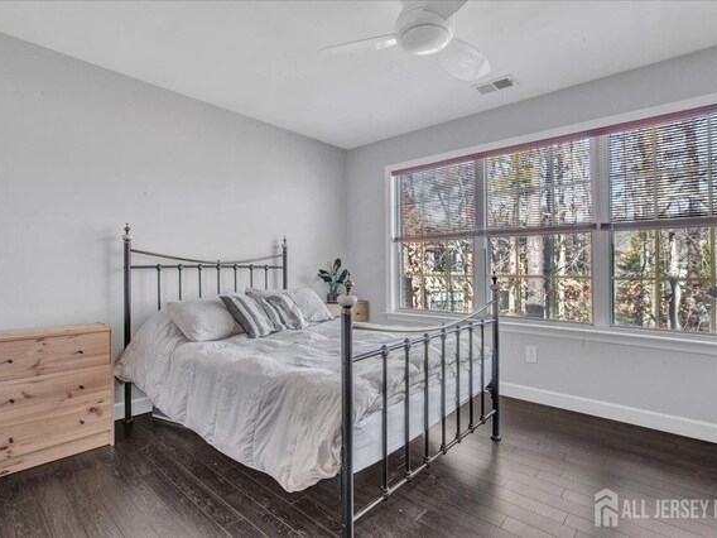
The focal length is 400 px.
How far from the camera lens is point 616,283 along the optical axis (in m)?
3.03

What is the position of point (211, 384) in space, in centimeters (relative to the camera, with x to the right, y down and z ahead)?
(-78, 61, 212)

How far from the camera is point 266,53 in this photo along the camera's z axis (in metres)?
2.64

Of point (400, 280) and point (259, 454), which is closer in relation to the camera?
point (259, 454)

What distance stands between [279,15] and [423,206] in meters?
2.34

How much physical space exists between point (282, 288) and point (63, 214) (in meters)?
1.88

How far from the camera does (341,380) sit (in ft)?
5.34

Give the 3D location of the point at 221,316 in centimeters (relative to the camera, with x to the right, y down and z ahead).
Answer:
(-97, 33, 280)

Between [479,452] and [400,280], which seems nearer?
[479,452]

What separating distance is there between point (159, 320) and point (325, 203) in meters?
2.30

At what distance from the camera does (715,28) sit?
2.40 m

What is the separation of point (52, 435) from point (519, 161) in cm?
388

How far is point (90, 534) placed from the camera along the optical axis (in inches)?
67.4

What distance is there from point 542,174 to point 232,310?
2.73 metres

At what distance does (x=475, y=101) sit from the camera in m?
3.41

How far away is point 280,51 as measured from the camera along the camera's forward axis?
8.57 ft

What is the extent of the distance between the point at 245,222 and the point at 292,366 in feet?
6.85

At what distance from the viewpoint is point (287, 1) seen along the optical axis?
215 cm

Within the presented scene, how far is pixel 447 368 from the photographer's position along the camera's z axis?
2.25 metres

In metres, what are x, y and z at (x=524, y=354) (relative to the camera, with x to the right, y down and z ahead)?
(1.42, 0.73, 3.40)

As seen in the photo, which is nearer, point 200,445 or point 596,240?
point 200,445

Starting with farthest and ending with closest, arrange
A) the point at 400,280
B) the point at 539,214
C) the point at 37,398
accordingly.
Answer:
the point at 400,280 → the point at 539,214 → the point at 37,398

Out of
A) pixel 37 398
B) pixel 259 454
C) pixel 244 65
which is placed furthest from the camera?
pixel 244 65
